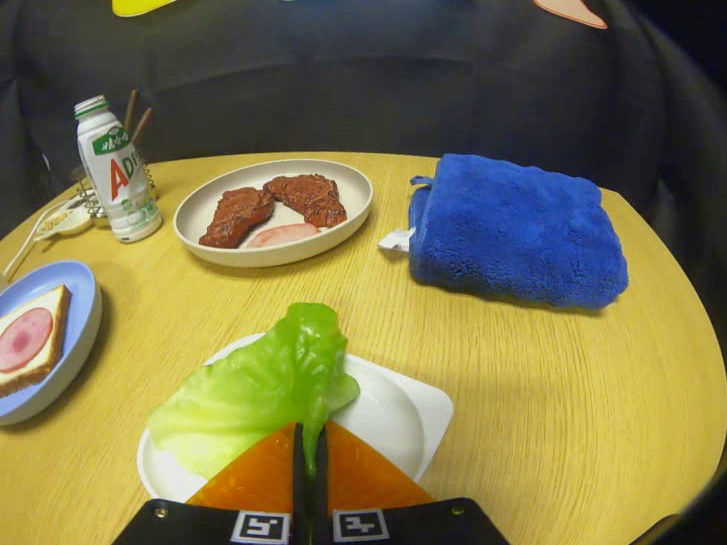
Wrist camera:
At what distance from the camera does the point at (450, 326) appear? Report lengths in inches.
Looks like 9.5in.
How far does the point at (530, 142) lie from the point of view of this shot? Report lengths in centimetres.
Looks like 53.9cm.
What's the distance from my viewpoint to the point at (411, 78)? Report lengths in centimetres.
It's roughly 51.6cm from the lens.
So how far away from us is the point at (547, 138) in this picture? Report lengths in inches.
About 20.7in from the camera.
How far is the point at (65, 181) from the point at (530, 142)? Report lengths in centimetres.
They're about 128.5cm apart.
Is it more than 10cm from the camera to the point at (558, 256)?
yes
